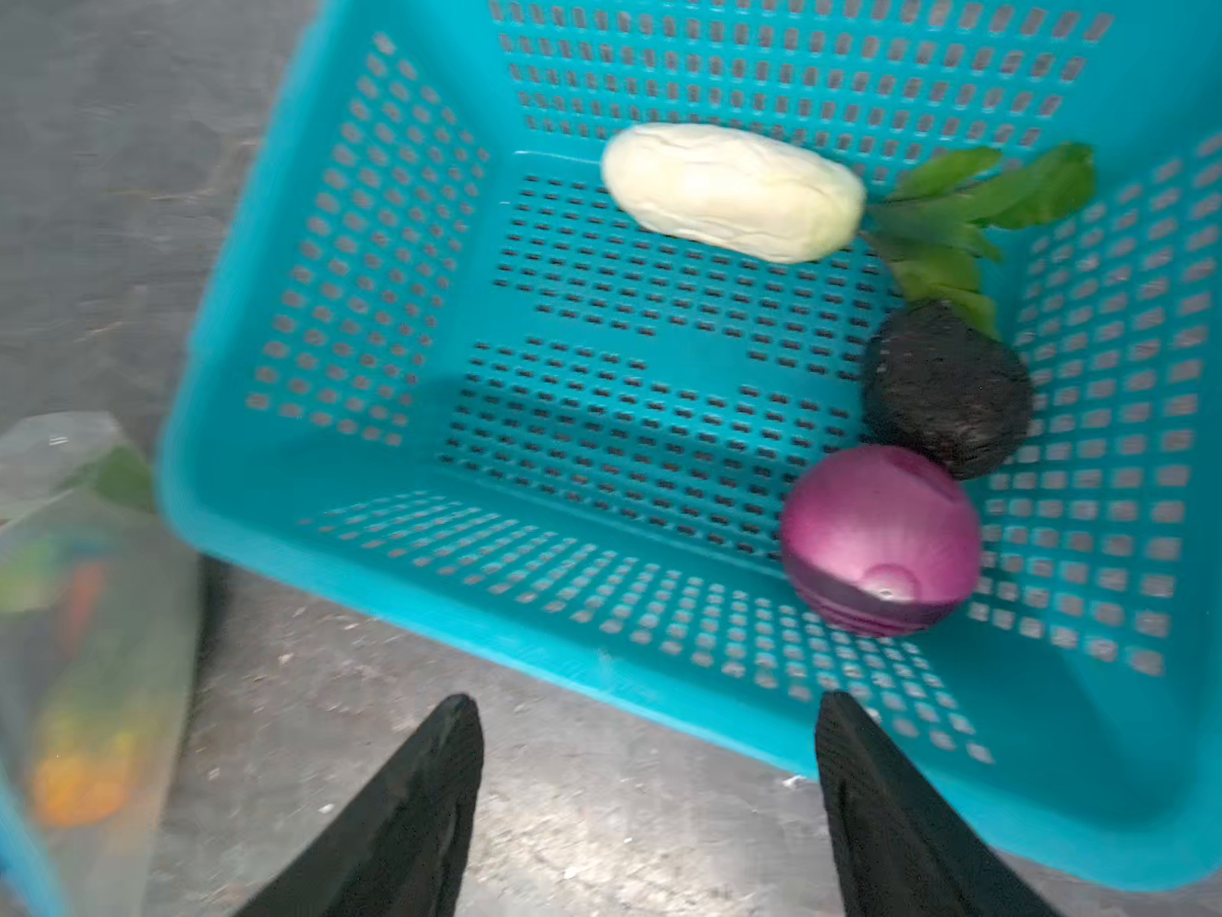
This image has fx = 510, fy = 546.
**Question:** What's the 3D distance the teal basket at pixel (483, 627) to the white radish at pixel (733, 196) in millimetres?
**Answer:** 198

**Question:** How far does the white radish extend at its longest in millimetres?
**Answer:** 130

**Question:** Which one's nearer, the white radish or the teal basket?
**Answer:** teal basket

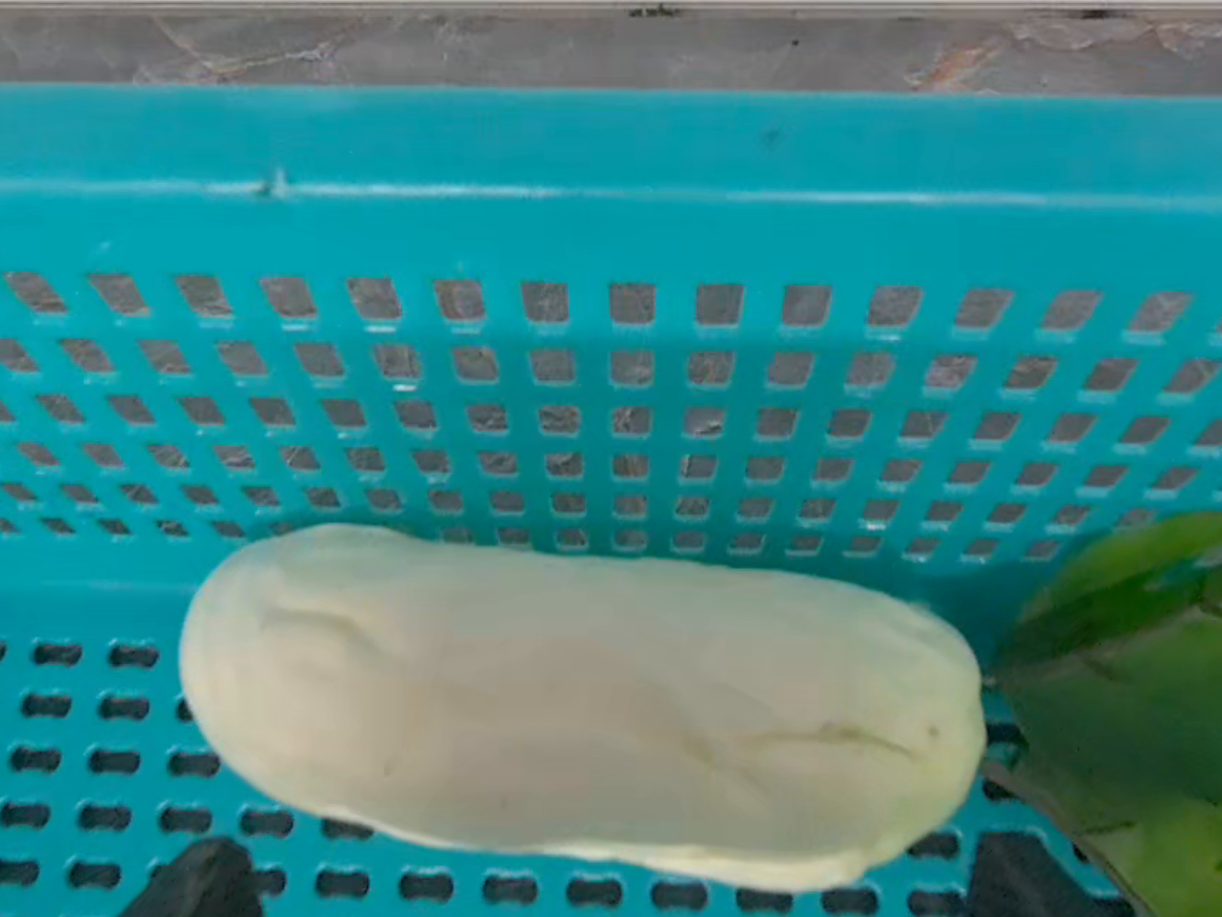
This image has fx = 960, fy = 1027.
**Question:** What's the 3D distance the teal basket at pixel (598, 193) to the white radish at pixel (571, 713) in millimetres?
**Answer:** 72

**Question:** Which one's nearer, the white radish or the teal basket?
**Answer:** teal basket

